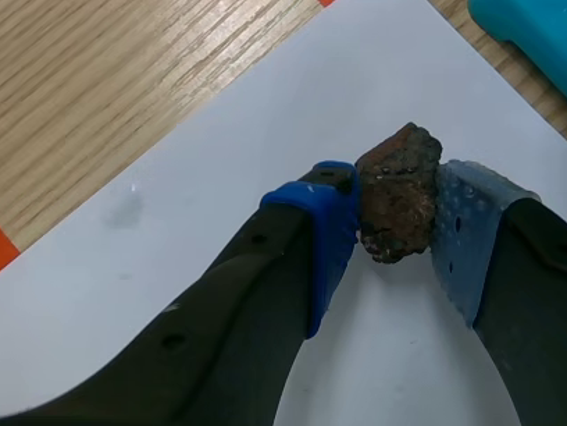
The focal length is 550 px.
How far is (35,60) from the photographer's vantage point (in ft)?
0.459

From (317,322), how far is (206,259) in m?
0.030

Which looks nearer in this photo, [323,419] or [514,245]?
[514,245]

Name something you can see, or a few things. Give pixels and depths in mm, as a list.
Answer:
- brown mineral (396, 194): 131 mm
- paper (163, 252): 134 mm

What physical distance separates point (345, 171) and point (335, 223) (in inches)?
0.60

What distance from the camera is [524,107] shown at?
13.1cm

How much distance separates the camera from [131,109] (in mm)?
138

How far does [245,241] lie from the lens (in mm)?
104

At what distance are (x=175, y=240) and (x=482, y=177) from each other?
0.073 m

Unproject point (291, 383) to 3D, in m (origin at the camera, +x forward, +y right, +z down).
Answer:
(0.130, 0.002, 0.039)

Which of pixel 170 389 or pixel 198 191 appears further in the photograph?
pixel 198 191

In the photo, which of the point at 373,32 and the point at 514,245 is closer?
the point at 514,245

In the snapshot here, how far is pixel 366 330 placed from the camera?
129 millimetres

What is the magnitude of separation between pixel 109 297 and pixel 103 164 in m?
0.032

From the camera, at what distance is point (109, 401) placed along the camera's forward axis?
0.071 meters

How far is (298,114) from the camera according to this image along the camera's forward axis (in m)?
0.135

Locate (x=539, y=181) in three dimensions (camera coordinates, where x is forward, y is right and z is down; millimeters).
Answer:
(129, 63, -8)

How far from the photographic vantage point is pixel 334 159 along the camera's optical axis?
5.20 inches
